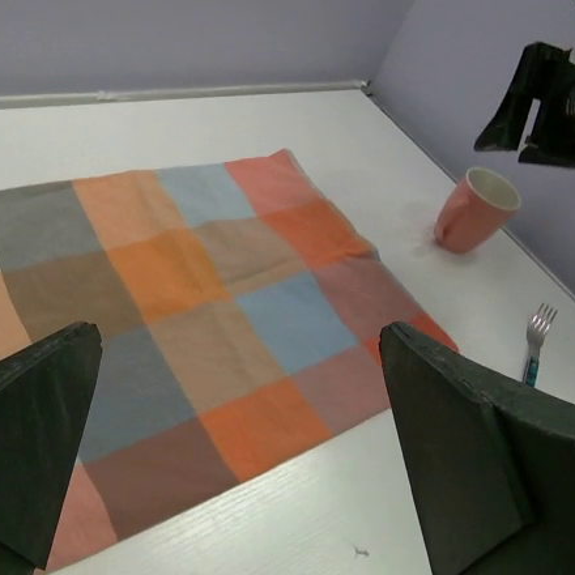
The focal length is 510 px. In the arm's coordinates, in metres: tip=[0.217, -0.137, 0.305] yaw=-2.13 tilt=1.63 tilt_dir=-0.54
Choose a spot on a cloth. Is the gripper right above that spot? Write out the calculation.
Cloth: pixel (239, 301)
Spot straight below the gripper: (131, 564)
Error right in the picture ≈ 0.071 m
Error up in the picture ≈ 0.252 m
Picture right, in the arm's axes = (cos(yaw), sin(yaw)) = (cos(-2.13), sin(-2.13)) = (-0.531, -0.848)
Picture up, in the arm's axes = (-sin(yaw), cos(yaw)) = (0.848, -0.531)
Move = error right × picture right + error up × picture up = 0.071 × (-0.531, -0.848) + 0.252 × (0.848, -0.531) = (0.176, -0.194) m
Target = tip + move = (0.217, -0.137) + (0.176, -0.194) = (0.393, -0.331) m
Length of the move = √(0.176² + (-0.194)²) = 0.262 m
Lined up (within 0.02 m)? 0.262 ≥ 0.02, so no
